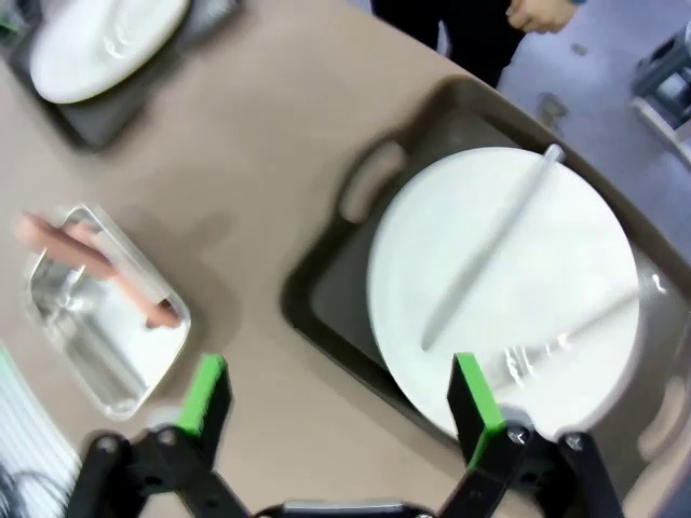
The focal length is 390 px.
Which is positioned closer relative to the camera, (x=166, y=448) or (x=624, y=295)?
(x=166, y=448)

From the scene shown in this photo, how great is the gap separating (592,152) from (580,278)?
1.175 metres

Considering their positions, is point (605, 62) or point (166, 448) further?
point (605, 62)

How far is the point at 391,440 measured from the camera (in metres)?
0.317

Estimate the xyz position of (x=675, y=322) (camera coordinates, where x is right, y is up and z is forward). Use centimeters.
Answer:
(35.8, -6.1, 31.7)

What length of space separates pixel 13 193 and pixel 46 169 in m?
0.071

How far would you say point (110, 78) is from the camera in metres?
0.365

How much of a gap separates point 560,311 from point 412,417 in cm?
16.6

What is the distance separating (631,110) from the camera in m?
1.214

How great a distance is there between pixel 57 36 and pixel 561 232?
0.707m

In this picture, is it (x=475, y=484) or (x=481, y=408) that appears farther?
(x=481, y=408)

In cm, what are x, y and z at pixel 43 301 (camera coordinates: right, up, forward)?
(-30.9, -3.6, 31.5)

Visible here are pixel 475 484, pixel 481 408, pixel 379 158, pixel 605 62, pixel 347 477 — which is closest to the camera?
pixel 475 484

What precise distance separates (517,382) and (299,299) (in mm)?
210

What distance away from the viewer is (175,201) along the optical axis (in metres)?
0.361

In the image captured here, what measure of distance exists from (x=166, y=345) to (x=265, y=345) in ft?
0.321

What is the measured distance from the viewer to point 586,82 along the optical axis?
4.070ft

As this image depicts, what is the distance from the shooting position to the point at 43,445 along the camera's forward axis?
471mm

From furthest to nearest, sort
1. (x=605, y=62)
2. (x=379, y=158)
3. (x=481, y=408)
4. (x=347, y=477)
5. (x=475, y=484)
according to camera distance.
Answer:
(x=605, y=62)
(x=379, y=158)
(x=347, y=477)
(x=481, y=408)
(x=475, y=484)

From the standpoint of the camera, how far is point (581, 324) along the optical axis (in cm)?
32.1

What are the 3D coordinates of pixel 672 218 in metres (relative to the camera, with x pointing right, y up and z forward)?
(1.278, 0.189, 1.152)

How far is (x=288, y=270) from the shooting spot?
0.345 metres

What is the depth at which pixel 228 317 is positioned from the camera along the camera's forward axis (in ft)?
1.120
